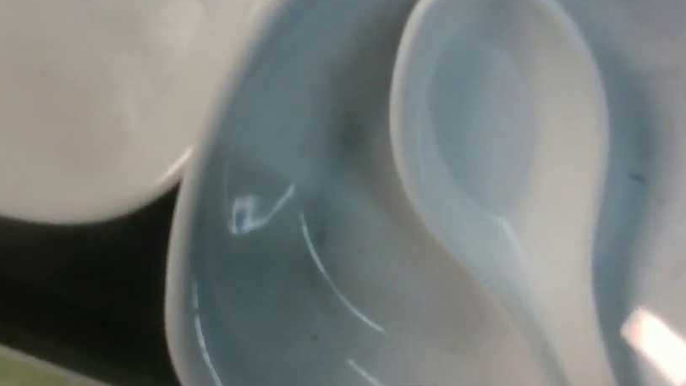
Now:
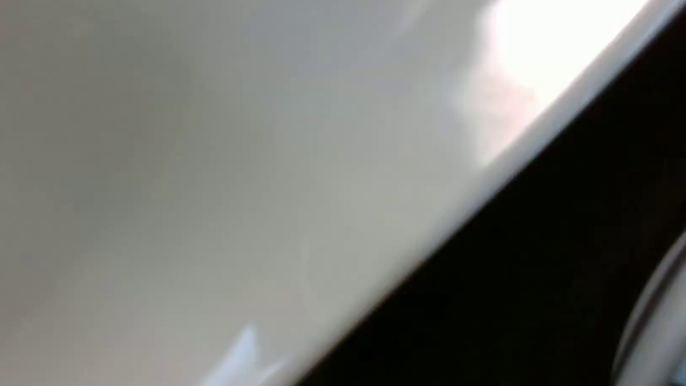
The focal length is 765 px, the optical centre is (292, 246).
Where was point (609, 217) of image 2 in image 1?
out of view
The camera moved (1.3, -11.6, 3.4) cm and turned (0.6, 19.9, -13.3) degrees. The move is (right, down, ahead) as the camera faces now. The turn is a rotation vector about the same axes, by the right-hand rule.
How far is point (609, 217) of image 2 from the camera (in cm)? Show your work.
Same point in image 1: out of view, so can't triangulate
Depth by eye ≈ 13.0 cm
